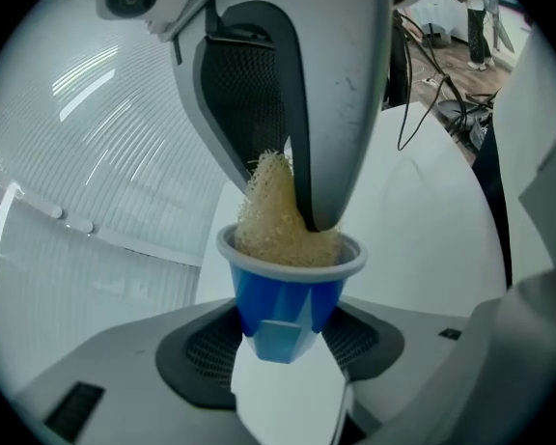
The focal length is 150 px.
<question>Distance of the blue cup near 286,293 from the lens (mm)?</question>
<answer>About 60 millimeters.</answer>
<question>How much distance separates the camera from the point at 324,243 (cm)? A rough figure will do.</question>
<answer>About 6 centimeters.</answer>
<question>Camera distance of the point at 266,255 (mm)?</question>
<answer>About 60 millimeters.</answer>
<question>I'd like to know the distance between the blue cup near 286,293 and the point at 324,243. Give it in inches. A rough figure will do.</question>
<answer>About 1 inch.</answer>
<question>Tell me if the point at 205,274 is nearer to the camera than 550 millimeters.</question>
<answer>Yes.</answer>
